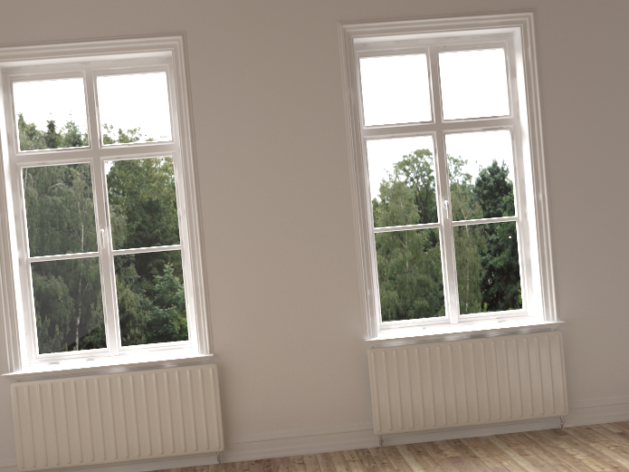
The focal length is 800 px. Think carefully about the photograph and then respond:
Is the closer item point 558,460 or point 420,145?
point 558,460

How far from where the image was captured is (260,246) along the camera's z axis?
192 inches

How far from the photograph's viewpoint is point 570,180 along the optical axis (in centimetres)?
506

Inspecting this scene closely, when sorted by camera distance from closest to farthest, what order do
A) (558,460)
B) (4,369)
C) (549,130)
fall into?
1. (558,460)
2. (4,369)
3. (549,130)

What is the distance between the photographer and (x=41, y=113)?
4.96 metres

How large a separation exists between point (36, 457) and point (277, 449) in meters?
1.43

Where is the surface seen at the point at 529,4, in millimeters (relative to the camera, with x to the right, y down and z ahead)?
(1337, -1438, 5037)

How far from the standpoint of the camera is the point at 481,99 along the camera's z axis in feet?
17.1

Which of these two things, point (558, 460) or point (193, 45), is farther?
point (193, 45)

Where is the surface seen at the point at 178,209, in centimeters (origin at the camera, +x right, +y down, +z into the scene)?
(-85, -16, 502)

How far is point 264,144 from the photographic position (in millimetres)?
4885

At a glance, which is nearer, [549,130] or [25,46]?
[25,46]

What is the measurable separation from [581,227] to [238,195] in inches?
84.7

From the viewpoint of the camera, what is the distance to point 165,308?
5.04 m

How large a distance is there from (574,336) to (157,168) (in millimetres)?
2826

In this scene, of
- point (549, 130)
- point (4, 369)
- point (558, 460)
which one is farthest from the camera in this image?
point (549, 130)

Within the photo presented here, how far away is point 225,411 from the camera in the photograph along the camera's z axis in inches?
191

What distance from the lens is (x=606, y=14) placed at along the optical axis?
509cm

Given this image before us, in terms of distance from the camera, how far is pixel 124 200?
5.01 m

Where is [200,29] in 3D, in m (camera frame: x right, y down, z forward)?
(-0.69, -1.25, 4.85)

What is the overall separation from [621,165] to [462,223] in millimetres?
1048

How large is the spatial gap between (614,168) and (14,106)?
3.76m

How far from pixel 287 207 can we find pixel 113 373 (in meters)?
1.44
